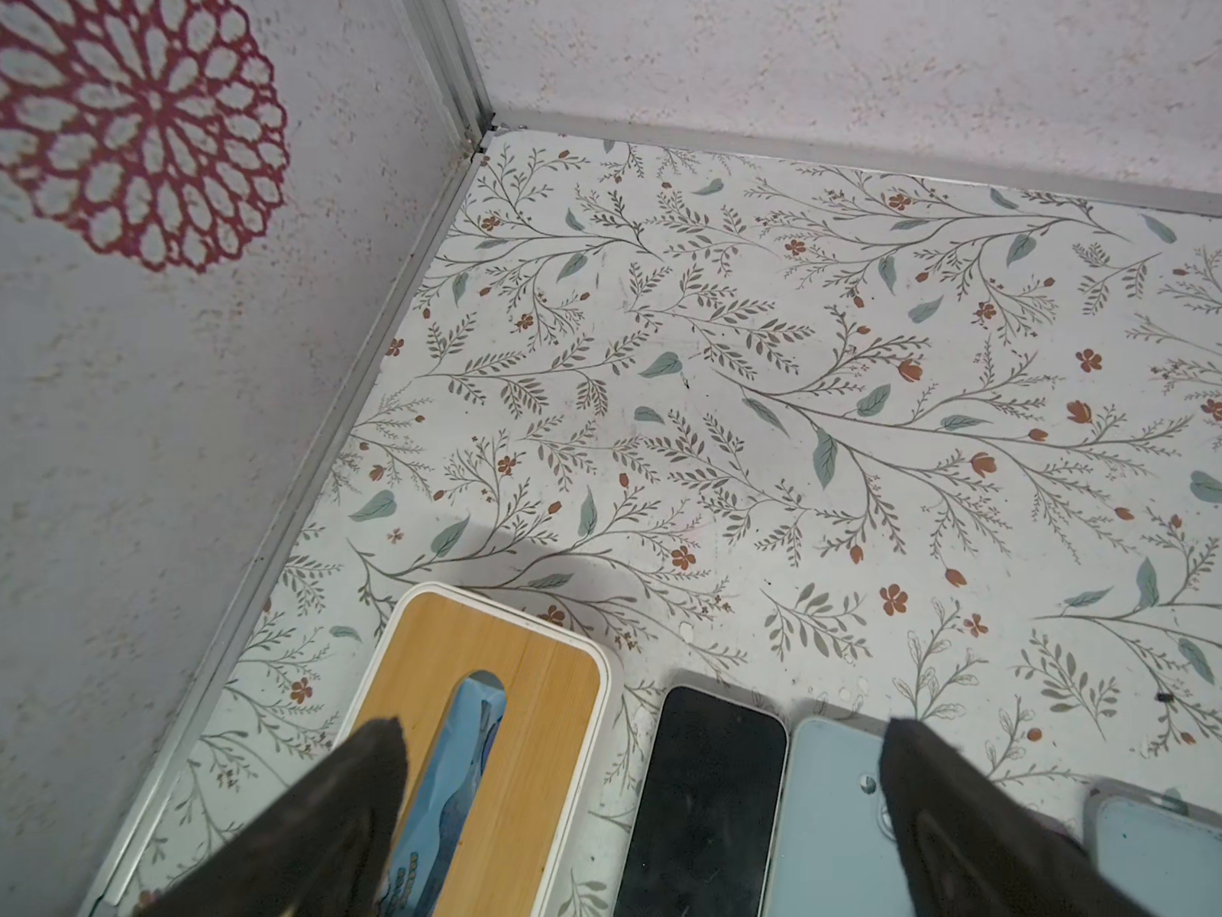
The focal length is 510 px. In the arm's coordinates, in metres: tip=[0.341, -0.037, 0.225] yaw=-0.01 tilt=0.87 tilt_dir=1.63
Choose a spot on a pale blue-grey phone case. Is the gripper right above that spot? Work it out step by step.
Pale blue-grey phone case: pixel (835, 873)
Spot straight below the gripper: (686, 705)
Offset right in the image ≈ 0.073 m
Offset up in the image ≈ -0.072 m
Image right, in the arm's axes = (cos(yaw), sin(yaw)) = (cos(-0.01), sin(-0.01)) = (1.000, -0.010)
Image up, in the arm's axes = (-sin(yaw), cos(yaw)) = (0.010, 1.000)
Move = offset right · image right + offset up · image up = 0.073 · (1.000, -0.010) + (-0.072) · (0.010, 1.000) = (0.072, -0.073) m
Target = tip + move = (0.341, -0.037) + (0.072, -0.073) = (0.413, -0.110) m
Length of the move = √(0.072² + (-0.073)²) = 0.103 m
Lined up (within 0.02 m)? 0.103 ≥ 0.02, so no
